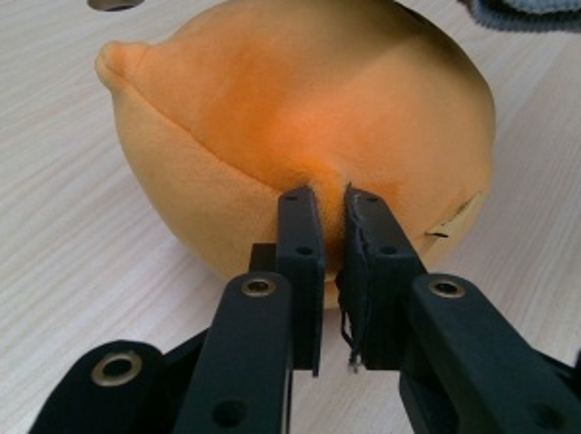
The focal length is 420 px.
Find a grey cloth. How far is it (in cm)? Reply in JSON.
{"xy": [518, 0], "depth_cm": 12.4}
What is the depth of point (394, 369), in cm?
8.3
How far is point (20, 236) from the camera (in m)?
0.199
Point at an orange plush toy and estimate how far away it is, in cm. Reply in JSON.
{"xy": [309, 89], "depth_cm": 12.8}
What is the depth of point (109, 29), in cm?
32.7
